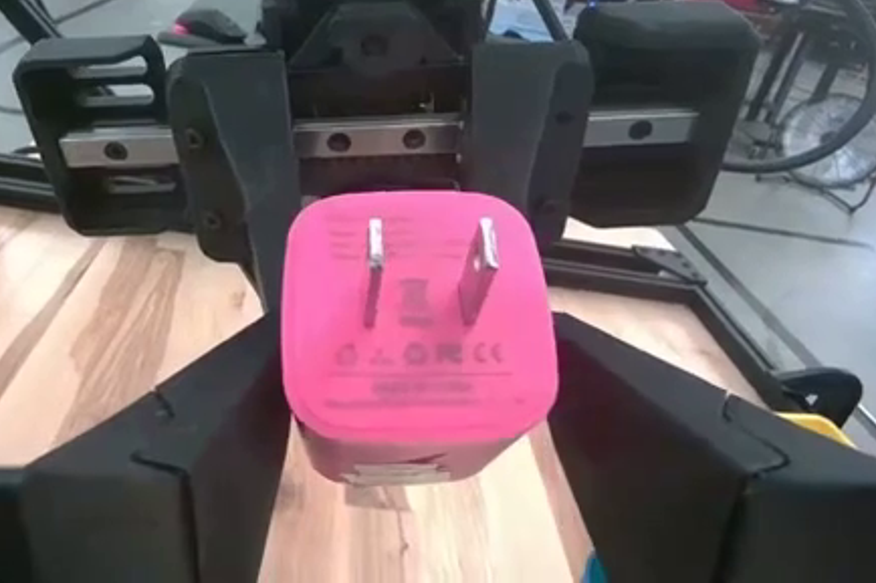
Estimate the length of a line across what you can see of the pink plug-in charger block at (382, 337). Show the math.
Actual size ≈ 3.5 cm
Endpoints: (281, 343), (551, 329)
Apparent size = √((551 - 281)² + (343 - 329)²) = 270 px
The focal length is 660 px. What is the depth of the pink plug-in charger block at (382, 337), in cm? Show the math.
Distance from the camera = focal length × actual size / apparent size = 660 × 3.5 / 270 = 8.6 cm
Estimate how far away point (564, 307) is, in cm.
63.1
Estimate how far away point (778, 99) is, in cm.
452.7
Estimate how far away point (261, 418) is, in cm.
8.3
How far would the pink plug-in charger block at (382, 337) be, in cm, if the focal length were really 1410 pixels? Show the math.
Distance from the camera = focal length × actual size / apparent size = 1410 × 3.5 / 270 = 18.3 cm
